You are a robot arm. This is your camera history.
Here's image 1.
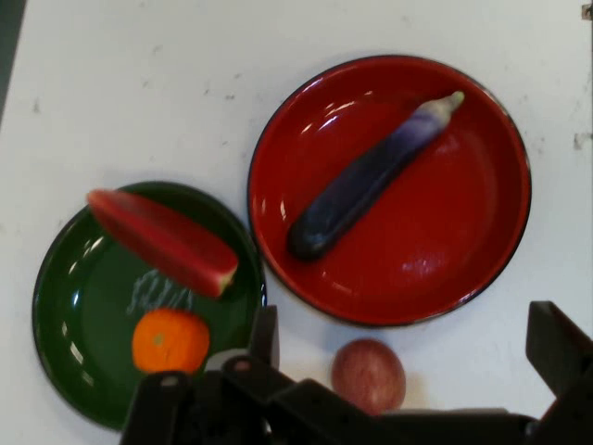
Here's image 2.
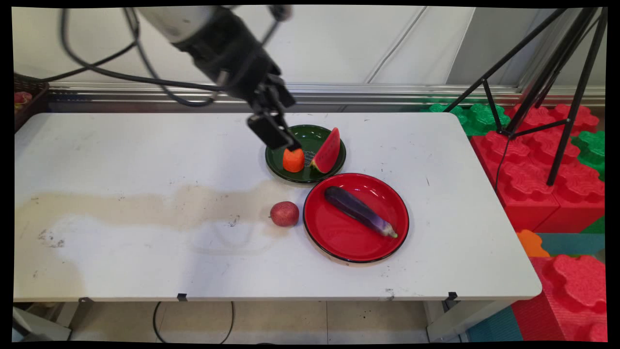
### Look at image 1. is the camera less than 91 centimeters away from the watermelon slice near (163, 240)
yes

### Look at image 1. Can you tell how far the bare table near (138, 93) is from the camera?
That's 59.3 centimeters.

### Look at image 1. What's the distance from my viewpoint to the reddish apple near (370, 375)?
Maybe 44.0 centimeters.

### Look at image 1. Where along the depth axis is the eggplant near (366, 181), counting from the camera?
49.5 centimeters.

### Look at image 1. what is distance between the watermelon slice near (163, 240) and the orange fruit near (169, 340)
Close to 8.4 centimeters.

